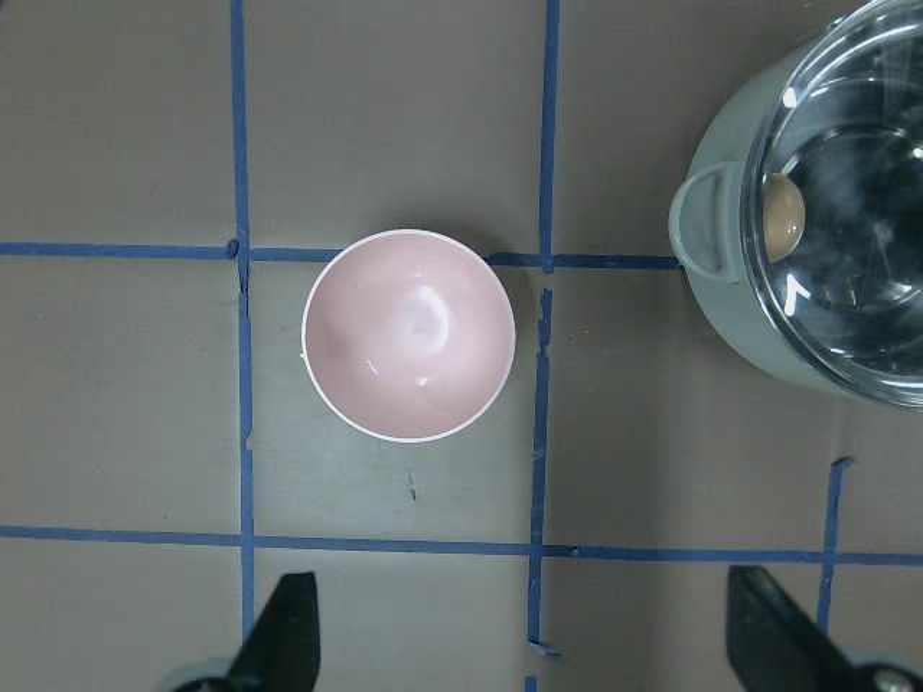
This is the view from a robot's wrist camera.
[request] How do I reposition the tool tip sideways and up or down so it's aimed at the pink bowl at (408, 330) (inches)? No need to be exact.
[reply] I'd say 2 in to the left and 1 in up.
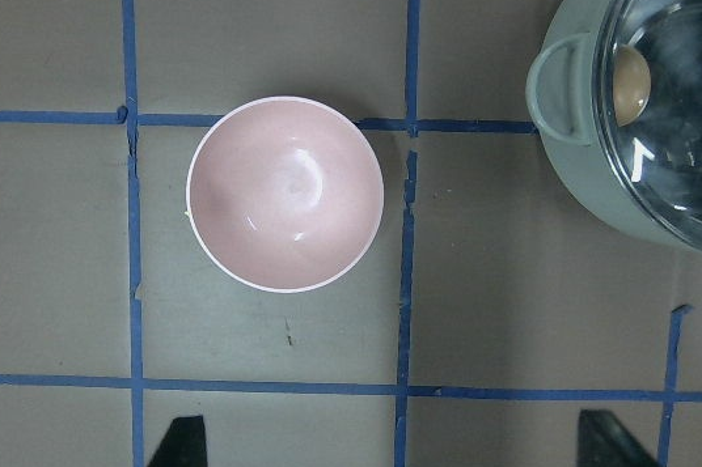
[request] How do I reposition the tool tip sideways and up or down so it's aimed at the pot at (641, 85) (inches)? No need to be exact.
[reply] I'd say 8 in to the right and 5 in up.
